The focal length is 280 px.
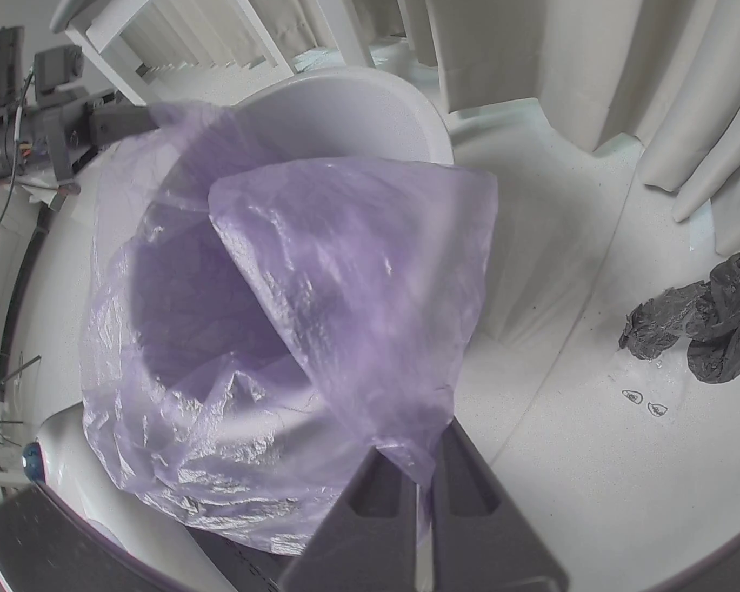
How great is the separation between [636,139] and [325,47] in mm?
742

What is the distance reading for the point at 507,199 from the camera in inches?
13.01

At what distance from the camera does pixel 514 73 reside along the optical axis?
0.959 feet

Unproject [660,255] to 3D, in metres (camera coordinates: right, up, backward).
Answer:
(0.361, 0.041, -0.234)

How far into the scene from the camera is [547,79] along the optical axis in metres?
0.27

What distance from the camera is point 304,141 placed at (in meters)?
0.21

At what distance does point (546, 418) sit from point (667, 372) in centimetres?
13.3

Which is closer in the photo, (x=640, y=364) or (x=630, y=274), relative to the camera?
(x=640, y=364)

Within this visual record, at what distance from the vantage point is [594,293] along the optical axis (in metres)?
0.26

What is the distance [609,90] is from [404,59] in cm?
45.9

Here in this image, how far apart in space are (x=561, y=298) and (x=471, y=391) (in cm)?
15.0

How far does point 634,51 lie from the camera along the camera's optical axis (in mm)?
131

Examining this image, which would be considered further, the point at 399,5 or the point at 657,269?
the point at 399,5

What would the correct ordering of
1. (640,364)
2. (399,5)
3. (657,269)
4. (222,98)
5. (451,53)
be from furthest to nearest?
(222,98) > (399,5) > (451,53) > (657,269) > (640,364)

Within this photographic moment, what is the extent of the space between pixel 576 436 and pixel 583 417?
0.02 meters

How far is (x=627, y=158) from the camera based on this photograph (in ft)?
0.89

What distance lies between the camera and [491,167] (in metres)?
0.35

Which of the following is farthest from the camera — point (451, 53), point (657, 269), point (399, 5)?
point (399, 5)

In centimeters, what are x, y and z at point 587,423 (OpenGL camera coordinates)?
(22.7, -14.6, -23.5)

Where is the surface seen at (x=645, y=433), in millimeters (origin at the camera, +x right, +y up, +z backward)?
(292, -165, -203)

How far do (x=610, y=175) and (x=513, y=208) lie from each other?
0.16m

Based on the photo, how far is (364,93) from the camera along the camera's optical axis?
151mm

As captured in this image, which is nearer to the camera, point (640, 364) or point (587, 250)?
point (640, 364)
